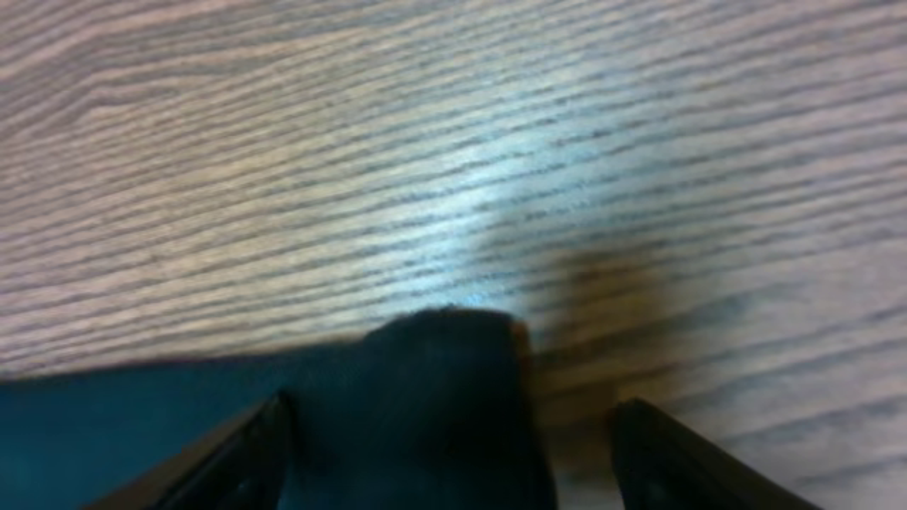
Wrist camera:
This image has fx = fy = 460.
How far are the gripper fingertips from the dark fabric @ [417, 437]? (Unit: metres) approx 0.016 m
